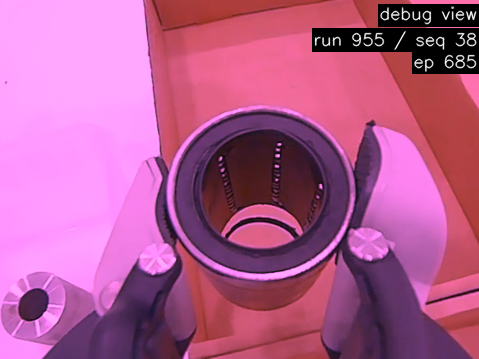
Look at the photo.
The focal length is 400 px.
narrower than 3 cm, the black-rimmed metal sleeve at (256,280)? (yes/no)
no
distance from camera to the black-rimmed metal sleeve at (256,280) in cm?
The depth of the black-rimmed metal sleeve at (256,280) is 9.7 cm.
